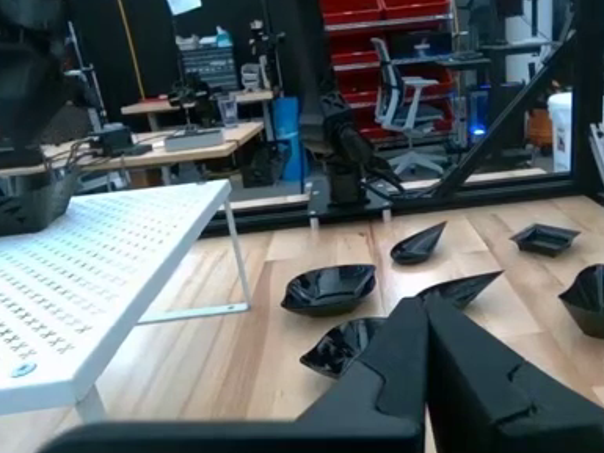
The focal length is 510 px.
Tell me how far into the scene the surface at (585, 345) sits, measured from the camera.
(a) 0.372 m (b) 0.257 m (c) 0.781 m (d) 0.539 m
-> (a)
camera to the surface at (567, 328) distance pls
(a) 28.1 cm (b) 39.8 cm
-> (b)
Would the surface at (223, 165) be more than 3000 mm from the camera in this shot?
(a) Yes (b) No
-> (b)
